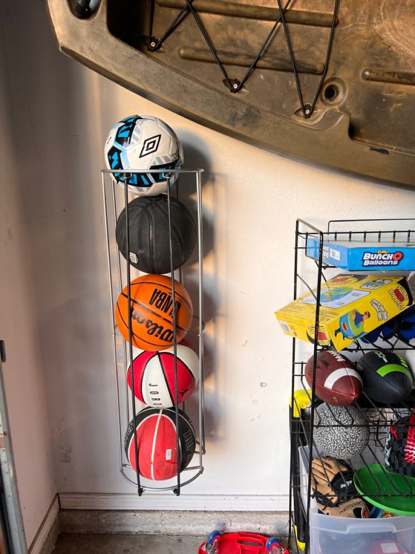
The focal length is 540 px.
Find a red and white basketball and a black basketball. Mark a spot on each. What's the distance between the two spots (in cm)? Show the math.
Red and white basketball: at (160, 443), depth ≈ 164.3 cm
Black basketball: at (156, 234), depth ≈ 155.0 cm
Difference across the image ≈ 63.1 cm
Depth difference = 164.3 - 155.0 = 9.3 cm
Straight-line distance = sqrt(difference across the image^2 + depth difference^2) = sqrt(63.1^2 + 9.3^2) = 63.8 cm
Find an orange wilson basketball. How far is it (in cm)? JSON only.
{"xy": [154, 312], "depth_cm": 157.7}
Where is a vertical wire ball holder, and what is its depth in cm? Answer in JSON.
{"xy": [126, 347], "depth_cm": 184.4}
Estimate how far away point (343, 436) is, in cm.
161.6
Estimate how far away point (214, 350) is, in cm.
189.0
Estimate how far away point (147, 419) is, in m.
1.69
